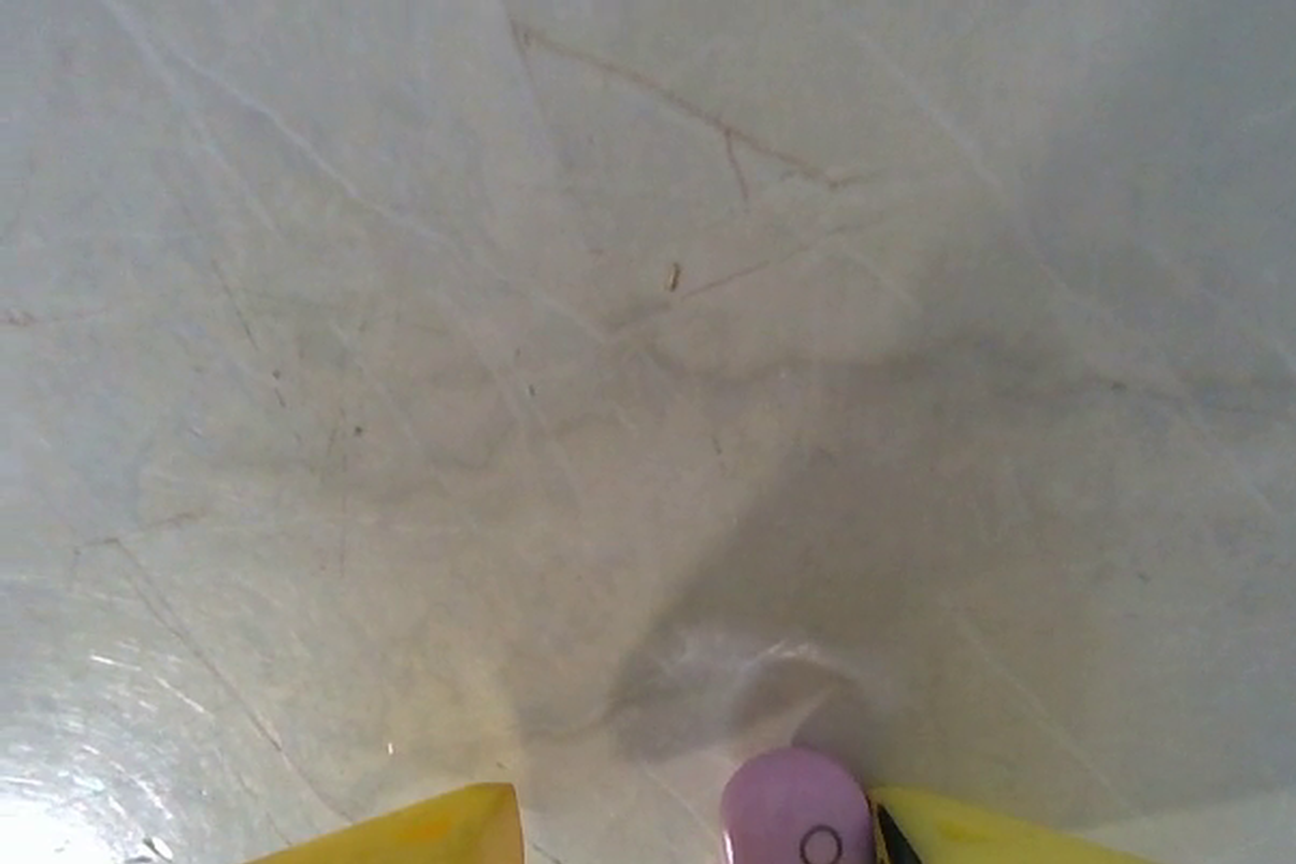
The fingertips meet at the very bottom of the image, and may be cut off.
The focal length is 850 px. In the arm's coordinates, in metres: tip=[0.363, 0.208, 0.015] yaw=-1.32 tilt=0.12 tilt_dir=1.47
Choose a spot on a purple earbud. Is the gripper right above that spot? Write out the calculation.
Purple earbud: at (796, 858)
Spot straight below the gripper: (693, 810)
Error right in the image ≈ 0.011 m
Error up in the image ≈ 0.003 m
Image right, in the arm's axes = (cos(yaw), sin(yaw)) = (cos(-1.32), sin(-1.32)) = (0.248, -0.969)
Image up, in the arm's axes = (-sin(yaw), cos(yaw)) = (0.969, 0.248)
Move = error right × image right + error up × image up = 0.011 × (0.248, -0.969) + 0.003 × (0.969, 0.248) = (0.006, -0.010) m
New position = tip + move = (0.363, 0.208) + (0.006, -0.010) = (0.369, 0.198) m
Length of the move = √(0.006² + (-0.010)²) = 0.012 m
Lined up (within 0.02 m)? 0.012 < 0.02, so yes
